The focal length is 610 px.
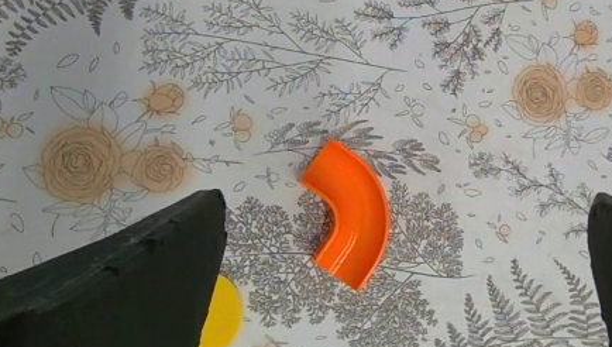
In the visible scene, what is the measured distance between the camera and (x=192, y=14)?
365 mm

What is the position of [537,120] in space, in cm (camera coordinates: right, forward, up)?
(15.2, 37.9, 3.4)

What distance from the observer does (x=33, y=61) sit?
1.174 feet

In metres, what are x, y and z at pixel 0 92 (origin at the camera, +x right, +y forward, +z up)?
(-0.162, 0.356, 0.045)

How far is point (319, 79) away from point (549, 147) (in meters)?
0.156

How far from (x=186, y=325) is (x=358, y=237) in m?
0.228

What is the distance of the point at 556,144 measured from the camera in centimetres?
38.0

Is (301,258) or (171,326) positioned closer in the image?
(171,326)

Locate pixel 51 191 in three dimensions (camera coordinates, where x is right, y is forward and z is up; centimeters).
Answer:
(-13.5, 35.6, -0.8)

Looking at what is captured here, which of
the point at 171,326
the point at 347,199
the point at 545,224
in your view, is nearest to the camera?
the point at 171,326

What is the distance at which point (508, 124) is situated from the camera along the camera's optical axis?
0.378 m

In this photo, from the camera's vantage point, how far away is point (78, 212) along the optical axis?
35.7cm

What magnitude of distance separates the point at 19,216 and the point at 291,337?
0.161m

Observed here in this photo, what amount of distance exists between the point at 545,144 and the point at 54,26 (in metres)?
0.302

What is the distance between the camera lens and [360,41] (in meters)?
0.372

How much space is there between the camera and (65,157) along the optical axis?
1.172 feet

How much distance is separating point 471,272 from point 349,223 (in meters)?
0.087

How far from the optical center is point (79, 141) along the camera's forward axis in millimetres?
358

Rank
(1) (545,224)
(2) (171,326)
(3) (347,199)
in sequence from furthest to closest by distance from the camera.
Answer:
(1) (545,224) > (3) (347,199) > (2) (171,326)

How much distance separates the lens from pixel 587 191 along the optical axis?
38.0 cm

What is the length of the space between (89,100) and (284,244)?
135 millimetres

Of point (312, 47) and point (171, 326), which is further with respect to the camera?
point (312, 47)
